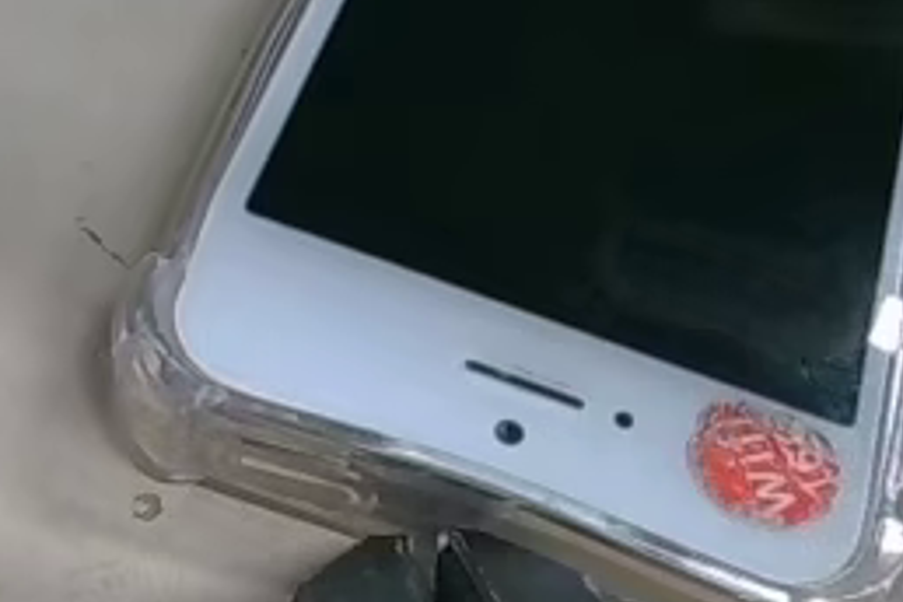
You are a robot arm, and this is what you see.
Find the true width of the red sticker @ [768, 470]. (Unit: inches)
0.4 inches

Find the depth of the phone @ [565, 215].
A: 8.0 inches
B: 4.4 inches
B: 4.4 inches

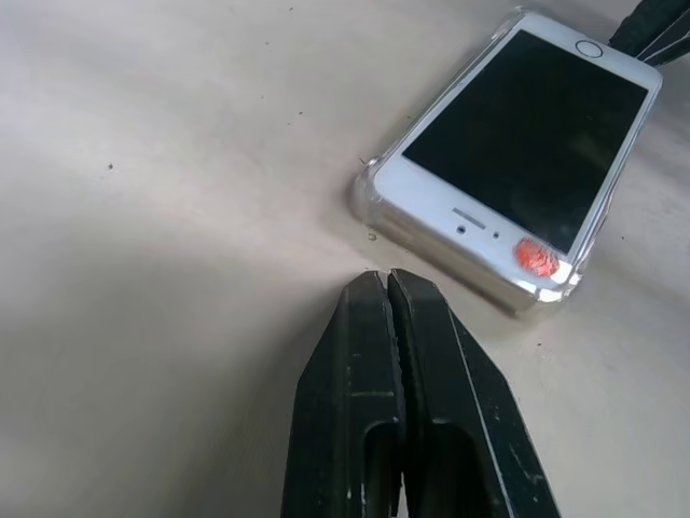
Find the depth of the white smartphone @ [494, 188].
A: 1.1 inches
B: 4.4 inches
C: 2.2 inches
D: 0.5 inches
B: 4.4 inches

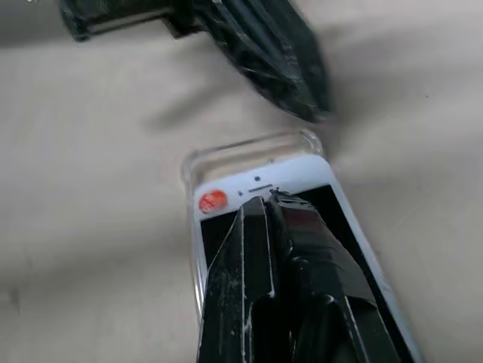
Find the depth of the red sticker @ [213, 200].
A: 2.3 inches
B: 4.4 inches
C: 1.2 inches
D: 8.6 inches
B: 4.4 inches

